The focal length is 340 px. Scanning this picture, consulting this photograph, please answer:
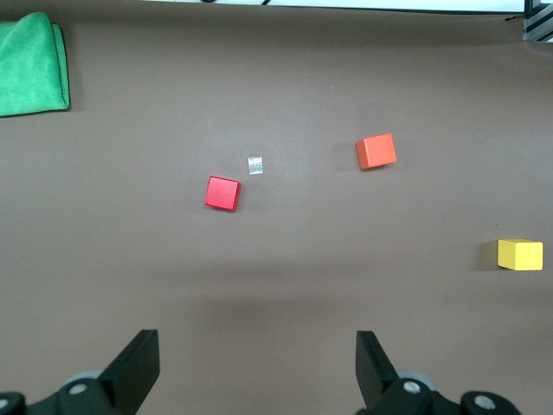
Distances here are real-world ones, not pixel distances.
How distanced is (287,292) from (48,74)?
0.556 m

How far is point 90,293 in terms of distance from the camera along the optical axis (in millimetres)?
597

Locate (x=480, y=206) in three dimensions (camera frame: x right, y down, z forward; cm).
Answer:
(38.3, -0.2, 62.1)

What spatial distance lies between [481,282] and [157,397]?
0.642 metres

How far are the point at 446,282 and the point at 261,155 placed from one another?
1.374 feet

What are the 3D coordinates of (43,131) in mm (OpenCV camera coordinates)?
(-406, -133, 585)

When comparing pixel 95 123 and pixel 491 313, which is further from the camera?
pixel 491 313

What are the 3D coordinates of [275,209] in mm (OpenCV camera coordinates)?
(-1, 3, 606)

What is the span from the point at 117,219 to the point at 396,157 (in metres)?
0.516

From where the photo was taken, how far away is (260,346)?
612mm

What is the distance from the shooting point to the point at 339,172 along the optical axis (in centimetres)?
60.9

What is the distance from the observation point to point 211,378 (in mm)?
610

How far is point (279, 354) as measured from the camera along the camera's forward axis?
24.15 inches

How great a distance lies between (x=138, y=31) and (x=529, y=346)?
0.930 meters

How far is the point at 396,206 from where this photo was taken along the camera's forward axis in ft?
2.017

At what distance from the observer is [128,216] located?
23.45 inches

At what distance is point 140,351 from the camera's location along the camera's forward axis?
0.130 m

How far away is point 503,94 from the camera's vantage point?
2.020ft

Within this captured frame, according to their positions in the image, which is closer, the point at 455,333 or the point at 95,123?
the point at 95,123

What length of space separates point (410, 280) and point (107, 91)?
2.110ft
